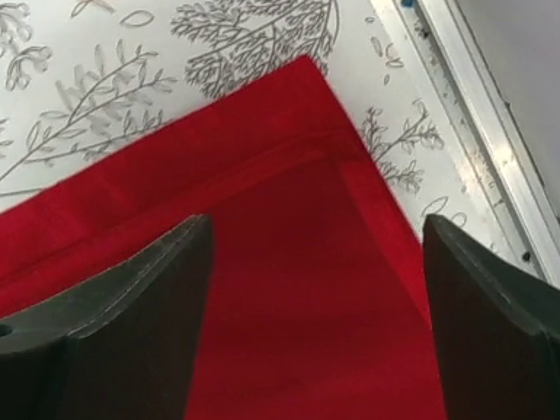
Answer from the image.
How close are the fingertips to the red cloth at (316,400), distance-wise? Reply in plain English. -> From the end effector fingertips to the red cloth at (316,400) it is 9.1 cm.
